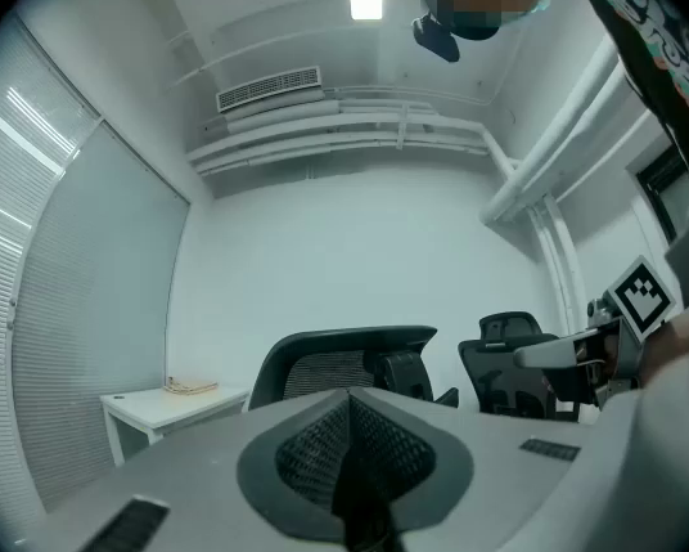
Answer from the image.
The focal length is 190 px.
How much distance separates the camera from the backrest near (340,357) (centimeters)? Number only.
23
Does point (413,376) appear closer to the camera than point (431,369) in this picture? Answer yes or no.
Yes
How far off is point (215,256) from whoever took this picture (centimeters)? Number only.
160
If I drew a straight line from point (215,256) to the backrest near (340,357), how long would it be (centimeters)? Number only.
183
